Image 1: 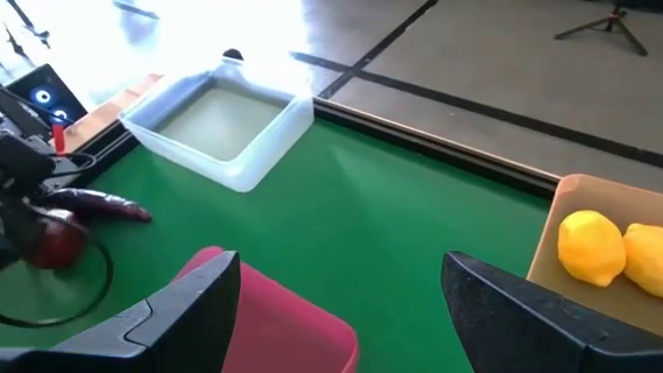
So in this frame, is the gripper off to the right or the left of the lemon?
Left.
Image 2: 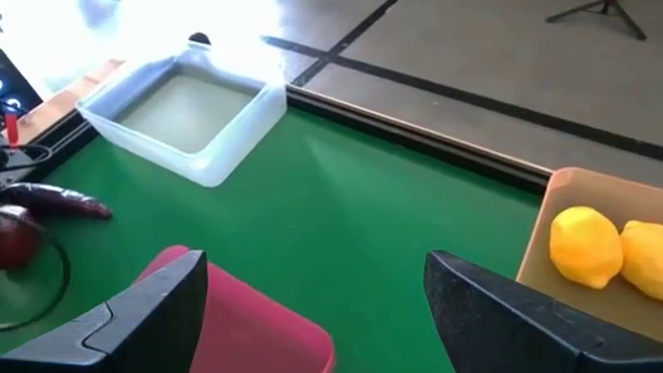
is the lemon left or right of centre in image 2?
Right.
